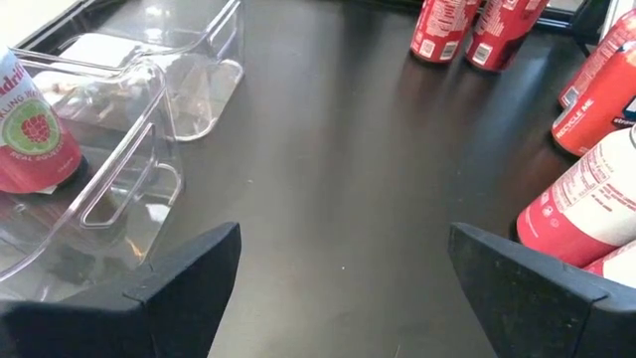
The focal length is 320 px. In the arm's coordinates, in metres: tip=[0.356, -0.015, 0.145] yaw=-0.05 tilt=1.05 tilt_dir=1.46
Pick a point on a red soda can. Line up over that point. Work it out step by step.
Red soda can: pixel (447, 15)
Where the gripper would land: (315, 346)
Offset right in the image: about 0.147 m
Offset up in the image: about 0.345 m
Image right, in the arm's axes = (cos(yaw), sin(yaw)) = (cos(-0.05), sin(-0.05)) = (0.999, -0.050)
Image up, in the arm's axes = (-sin(yaw), cos(yaw)) = (0.050, 0.999)
Move = offset right * image right + offset up * image up = 0.147 * (0.999, -0.050) + 0.345 * (0.050, 0.999) = (0.164, 0.337) m
Target = tip + move = (0.356, -0.015) + (0.164, 0.337) = (0.520, 0.322) m
Length of the move = sqrt(0.164^2 + 0.337^2) = 0.375 m
Lined up before the move (within 0.02 m)? 0.375 >= 0.02, so no
